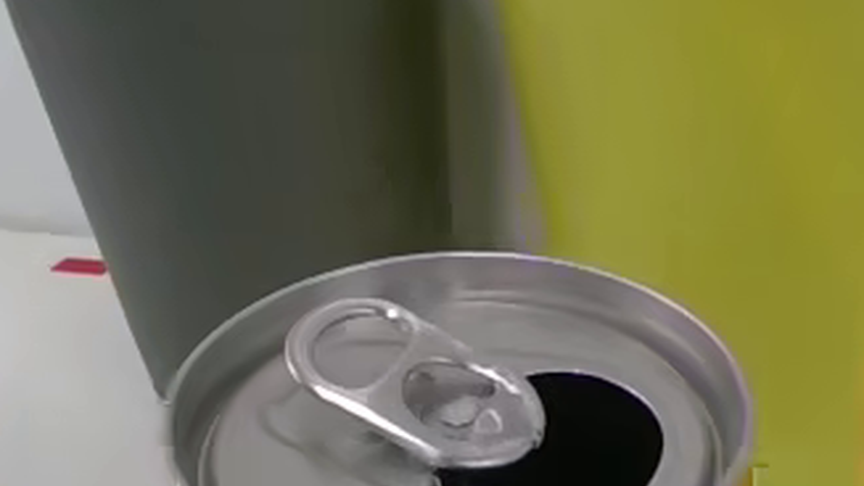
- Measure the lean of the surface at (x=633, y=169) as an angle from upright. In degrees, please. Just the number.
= 7
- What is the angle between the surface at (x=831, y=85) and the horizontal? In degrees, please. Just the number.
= 82
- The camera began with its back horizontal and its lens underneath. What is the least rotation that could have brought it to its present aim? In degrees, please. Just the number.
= 64
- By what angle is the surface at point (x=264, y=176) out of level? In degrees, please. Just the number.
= 83
